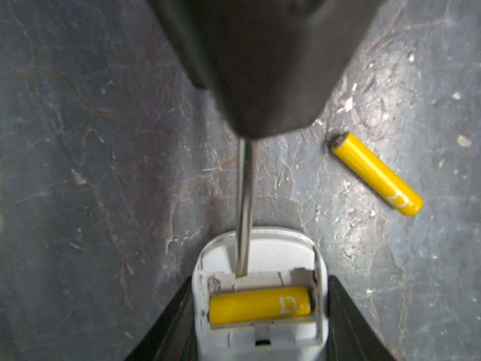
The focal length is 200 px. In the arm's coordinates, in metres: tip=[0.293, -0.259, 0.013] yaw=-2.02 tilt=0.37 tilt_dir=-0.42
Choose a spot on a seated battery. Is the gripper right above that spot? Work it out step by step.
Seated battery: at (258, 304)
Going straight down, the gripper lands at: (260, 291)
Error right in the image ≈ -0.001 m
Error up in the image ≈ 0.002 m
Image right, in the arm's axes = (cos(yaw), sin(yaw)) = (cos(-2.02), sin(-2.02)) = (-0.434, -0.901)
Image up, in the arm's axes = (-sin(yaw), cos(yaw)) = (0.901, -0.434)
Move = error right × image right + error up × image up = -0.001 × (-0.434, -0.901) + 0.002 × (0.901, -0.434) = (0.002, 0.000) m
Target = tip + move = (0.293, -0.259) + (0.002, 0.000) = (0.295, -0.259) m
Distance to move = √(0.002² + 0.000²) = 0.002 m
Lined up (within 0.02 m)? 0.002 < 0.02, so yes
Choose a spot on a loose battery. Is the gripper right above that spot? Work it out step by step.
Loose battery: at (376, 173)
Going straight down, the gripper lands at: (260, 291)
Error right in the image ≈ 0.048 m
Error up in the image ≈ 0.052 m
Image right, in the arm's axes = (cos(yaw), sin(yaw)) = (cos(-2.02), sin(-2.02)) = (-0.434, -0.901)
Image up, in the arm's axes = (-sin(yaw), cos(yaw)) = (0.901, -0.434)
Move = error right × image right + error up × image up = 0.048 × (-0.434, -0.901) + 0.052 × (0.901, -0.434) = (0.026, -0.066) m
Target = tip + move = (0.293, -0.259) + (0.026, -0.066) = (0.319, -0.325) m
Distance to move = √(0.026² + (-0.066)²) = 0.071 m
Lined up (within 0.02 m)? 0.071 ≥ 0.02, so no
